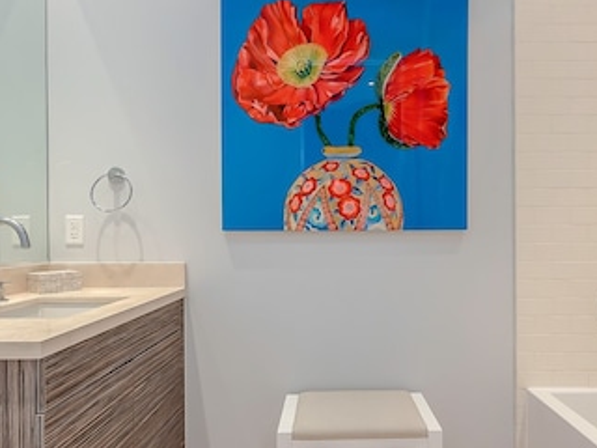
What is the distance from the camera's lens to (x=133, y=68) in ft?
7.95

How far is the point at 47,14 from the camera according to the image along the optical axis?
244cm

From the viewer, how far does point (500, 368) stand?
92.0 inches

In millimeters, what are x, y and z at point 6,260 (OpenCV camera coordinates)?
(-1026, 130, 2232)

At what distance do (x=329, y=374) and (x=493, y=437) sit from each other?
0.70 metres

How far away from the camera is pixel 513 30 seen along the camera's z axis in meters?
2.33

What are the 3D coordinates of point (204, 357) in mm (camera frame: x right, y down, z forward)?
(-362, 522, 2402)

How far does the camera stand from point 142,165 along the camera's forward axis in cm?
242

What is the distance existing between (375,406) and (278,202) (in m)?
0.83

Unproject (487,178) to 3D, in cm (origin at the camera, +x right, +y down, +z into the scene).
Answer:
(74, -18, 234)

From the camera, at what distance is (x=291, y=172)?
2.35m

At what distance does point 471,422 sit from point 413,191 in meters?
0.94

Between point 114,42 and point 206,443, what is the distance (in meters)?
1.60

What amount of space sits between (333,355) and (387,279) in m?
0.37

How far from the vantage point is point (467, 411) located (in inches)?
92.2

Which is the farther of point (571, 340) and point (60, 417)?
point (571, 340)

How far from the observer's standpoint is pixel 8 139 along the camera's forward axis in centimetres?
222

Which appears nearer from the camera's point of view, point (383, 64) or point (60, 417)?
point (60, 417)

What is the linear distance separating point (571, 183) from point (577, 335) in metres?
0.59

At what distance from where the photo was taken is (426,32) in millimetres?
2325
